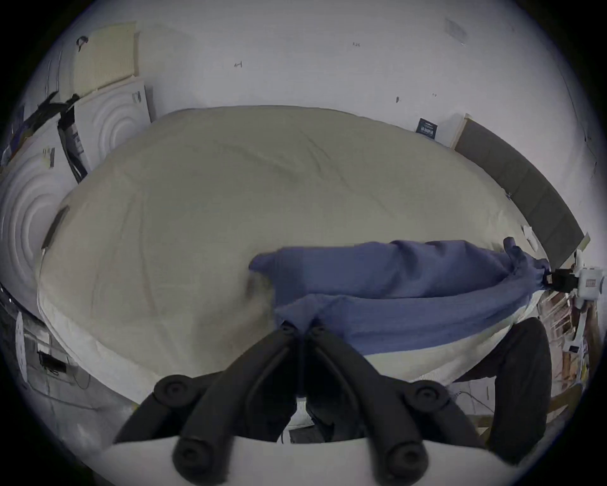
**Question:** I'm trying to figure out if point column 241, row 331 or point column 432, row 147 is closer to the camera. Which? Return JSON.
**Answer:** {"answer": "point column 241, row 331"}

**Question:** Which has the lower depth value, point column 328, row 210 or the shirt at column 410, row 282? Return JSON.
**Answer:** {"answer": "shirt at column 410, row 282"}

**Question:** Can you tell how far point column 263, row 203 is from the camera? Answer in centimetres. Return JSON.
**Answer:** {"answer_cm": 24.6}

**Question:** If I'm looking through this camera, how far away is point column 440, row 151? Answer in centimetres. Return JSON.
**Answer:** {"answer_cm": 72.3}

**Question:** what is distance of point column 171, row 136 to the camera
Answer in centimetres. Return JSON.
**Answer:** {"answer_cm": 42.1}

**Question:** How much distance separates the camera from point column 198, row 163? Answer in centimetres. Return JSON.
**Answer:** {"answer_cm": 30.5}

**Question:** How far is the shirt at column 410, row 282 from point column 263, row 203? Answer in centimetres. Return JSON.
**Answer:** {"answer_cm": 21.2}

